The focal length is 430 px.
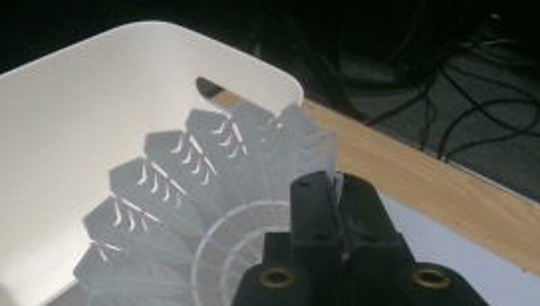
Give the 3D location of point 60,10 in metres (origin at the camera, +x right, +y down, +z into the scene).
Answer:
(-0.527, -0.356, 1.131)

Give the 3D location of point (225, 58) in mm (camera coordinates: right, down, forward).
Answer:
(-32, -68, 323)

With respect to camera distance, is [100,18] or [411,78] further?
[411,78]

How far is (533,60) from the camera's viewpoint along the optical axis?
69.08 inches

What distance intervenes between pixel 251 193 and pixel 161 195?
1.33 inches

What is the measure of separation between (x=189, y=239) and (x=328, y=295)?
0.306 ft

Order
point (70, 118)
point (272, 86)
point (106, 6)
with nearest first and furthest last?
point (272, 86)
point (70, 118)
point (106, 6)

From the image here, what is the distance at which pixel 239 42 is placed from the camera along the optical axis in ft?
5.234

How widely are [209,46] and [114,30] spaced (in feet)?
0.252

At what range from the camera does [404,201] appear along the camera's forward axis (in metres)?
0.419

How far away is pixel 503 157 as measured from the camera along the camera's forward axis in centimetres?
135.2

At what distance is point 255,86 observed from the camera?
31.4cm

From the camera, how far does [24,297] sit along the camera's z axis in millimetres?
336

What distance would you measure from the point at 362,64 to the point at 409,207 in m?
1.386

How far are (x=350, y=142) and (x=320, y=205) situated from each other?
0.402m

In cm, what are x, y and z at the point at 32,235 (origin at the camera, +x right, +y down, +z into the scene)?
(-19.5, 6.8, 35.6)

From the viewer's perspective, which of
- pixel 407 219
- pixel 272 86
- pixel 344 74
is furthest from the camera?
pixel 344 74

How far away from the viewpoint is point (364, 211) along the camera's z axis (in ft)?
0.305

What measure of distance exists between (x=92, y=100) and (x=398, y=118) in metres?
1.328

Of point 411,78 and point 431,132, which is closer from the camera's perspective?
point 431,132

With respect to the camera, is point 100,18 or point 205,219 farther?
point 100,18

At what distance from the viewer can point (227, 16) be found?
151.0 centimetres

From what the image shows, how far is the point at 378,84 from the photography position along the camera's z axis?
1.654 metres
